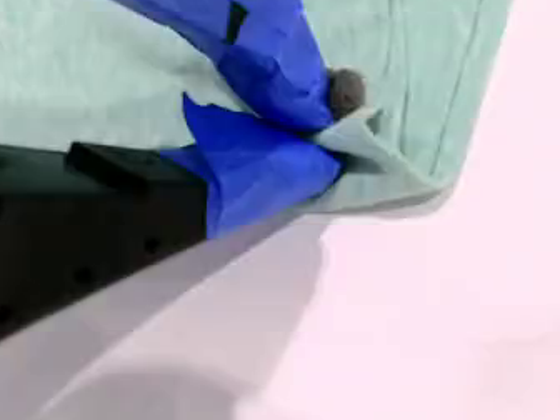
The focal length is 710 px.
### Looking at this photo, what's the depth of the spot at pixel x=135, y=319 in m?
about 0.161m

### How far from the camera would you say the spot at pixel x=225, y=395 is in m?
about 0.147m

### the depth at the spot at pixel x=444, y=352 in m?
about 0.131m

